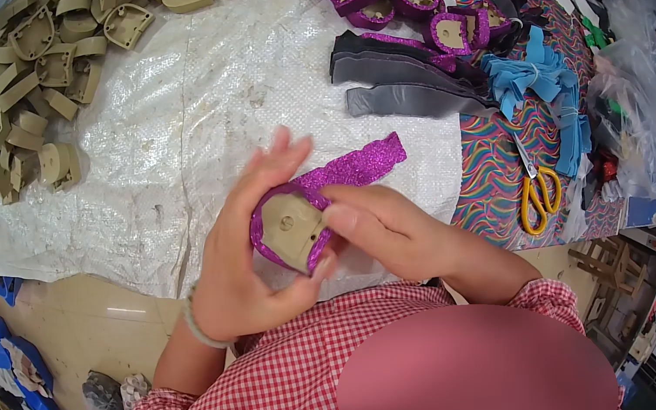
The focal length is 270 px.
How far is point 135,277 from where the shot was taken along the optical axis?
9.69 inches

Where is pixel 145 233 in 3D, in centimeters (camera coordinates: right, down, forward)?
(-21.1, 2.7, 25.5)

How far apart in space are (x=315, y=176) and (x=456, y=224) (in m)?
0.19

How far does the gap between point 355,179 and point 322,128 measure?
6.2 centimetres

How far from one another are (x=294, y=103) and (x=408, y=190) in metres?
0.15

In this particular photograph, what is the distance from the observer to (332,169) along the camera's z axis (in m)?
0.27

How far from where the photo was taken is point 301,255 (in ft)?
0.56

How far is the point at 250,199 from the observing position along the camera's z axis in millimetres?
144

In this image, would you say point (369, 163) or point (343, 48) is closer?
point (343, 48)

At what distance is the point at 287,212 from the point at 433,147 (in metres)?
0.20

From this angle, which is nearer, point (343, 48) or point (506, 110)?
point (343, 48)

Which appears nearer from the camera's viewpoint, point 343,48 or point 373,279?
point 343,48

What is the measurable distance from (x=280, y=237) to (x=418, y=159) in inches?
7.45

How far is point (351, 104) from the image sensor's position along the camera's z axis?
0.26 metres

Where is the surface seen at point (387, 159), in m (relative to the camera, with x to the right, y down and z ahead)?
(0.063, -0.049, 0.277)

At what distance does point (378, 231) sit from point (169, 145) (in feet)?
0.74

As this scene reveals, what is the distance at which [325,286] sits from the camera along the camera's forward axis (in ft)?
0.88

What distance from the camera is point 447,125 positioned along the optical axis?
0.28m

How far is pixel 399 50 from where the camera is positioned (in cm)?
23.5

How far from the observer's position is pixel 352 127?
0.27 metres

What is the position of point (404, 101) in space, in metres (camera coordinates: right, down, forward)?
(0.081, -0.111, 0.260)
